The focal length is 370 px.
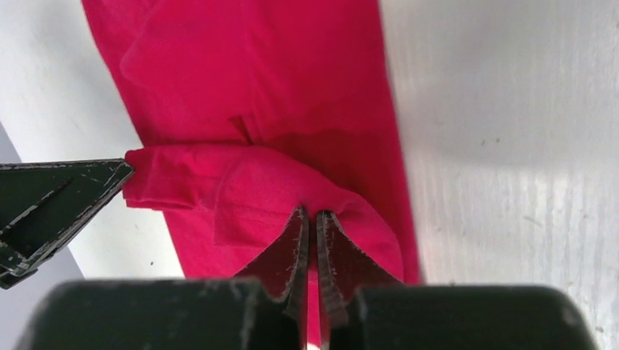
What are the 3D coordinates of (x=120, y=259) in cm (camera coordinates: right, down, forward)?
(-24.0, 10.7, 46.8)

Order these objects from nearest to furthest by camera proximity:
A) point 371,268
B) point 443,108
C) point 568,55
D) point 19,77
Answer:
point 371,268 < point 568,55 < point 443,108 < point 19,77

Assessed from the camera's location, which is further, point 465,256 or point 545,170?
point 465,256

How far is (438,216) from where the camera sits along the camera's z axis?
0.172 meters

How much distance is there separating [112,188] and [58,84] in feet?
0.637

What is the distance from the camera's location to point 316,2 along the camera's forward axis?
0.155m

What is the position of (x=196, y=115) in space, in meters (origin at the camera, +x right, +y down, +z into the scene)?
(-0.070, -0.037, 0.223)

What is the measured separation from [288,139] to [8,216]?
6.60 inches

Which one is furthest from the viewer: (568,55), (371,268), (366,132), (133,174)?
(133,174)

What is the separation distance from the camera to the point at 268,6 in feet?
0.544

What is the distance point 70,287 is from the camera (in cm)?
3.3

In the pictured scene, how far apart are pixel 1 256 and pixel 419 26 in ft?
0.811

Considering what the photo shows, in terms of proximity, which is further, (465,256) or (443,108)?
(465,256)

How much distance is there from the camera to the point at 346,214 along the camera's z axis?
167 mm

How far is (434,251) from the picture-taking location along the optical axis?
7.16 inches

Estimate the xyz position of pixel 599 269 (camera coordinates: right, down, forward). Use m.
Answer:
(0.114, 0.037, 0.141)

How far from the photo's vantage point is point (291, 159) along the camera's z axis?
0.622 feet

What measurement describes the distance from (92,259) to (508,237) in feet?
1.888

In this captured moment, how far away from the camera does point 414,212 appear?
7.03 inches

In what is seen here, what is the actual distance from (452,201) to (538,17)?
8.0 centimetres

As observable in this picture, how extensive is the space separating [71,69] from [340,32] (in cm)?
28.5

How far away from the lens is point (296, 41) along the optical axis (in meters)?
0.168

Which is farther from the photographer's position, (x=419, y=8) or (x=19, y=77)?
(x=19, y=77)
